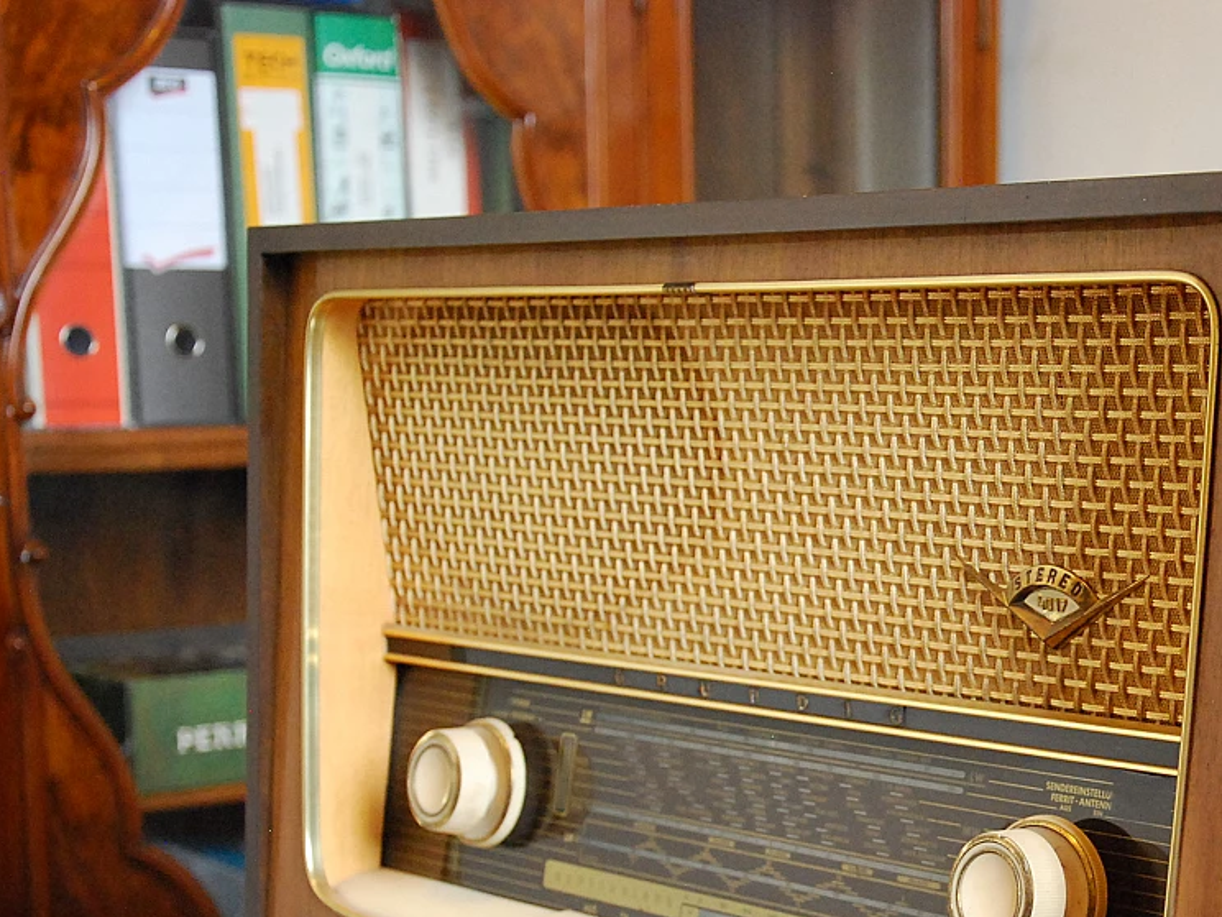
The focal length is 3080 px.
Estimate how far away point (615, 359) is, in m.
1.37
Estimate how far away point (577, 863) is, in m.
1.42
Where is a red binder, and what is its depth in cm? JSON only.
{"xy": [79, 327], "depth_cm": 245.2}
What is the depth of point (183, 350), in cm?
254.1
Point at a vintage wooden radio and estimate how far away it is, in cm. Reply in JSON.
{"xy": [1009, 689], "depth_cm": 123.7}
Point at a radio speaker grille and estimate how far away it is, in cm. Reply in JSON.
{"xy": [807, 479], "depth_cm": 130.1}
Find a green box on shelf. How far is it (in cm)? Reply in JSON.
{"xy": [171, 704], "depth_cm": 253.7}
